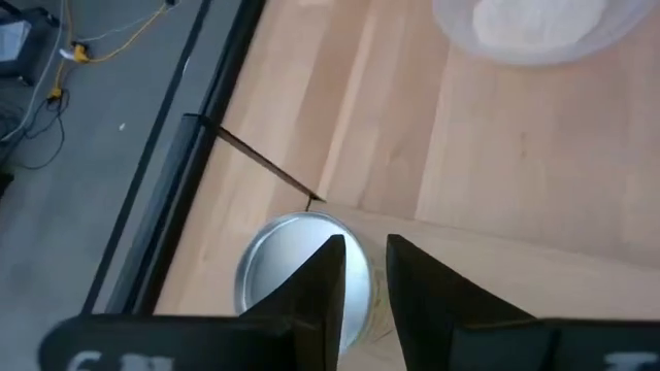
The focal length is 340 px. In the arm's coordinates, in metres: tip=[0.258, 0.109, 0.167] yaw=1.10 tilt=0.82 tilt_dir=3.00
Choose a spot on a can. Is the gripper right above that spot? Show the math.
Can: pixel (294, 235)
Where the gripper would land: (421, 298)
Error right in the picture ≈ -0.043 m
Error up in the picture ≈ 0.018 m
Picture right, in the arm's axes = (cos(yaw), sin(yaw)) = (cos(1.10), sin(1.10)) = (0.454, 0.891)
Picture up, in the arm's axes = (-sin(yaw), cos(yaw)) = (-0.891, 0.454)
Move = error right * picture right + error up * picture up = -0.043 * (0.454, 0.891) + 0.018 * (-0.891, 0.454) = (-0.036, -0.030) m
Target = tip + move = (0.258, 0.109) + (-0.036, -0.030) = (0.222, 0.079) m
Distance to move = sqrt((-0.036)^2 + (-0.030)^2) = 0.047 m
Lined up (within 0.02 m)? 0.047 >= 0.02, so no
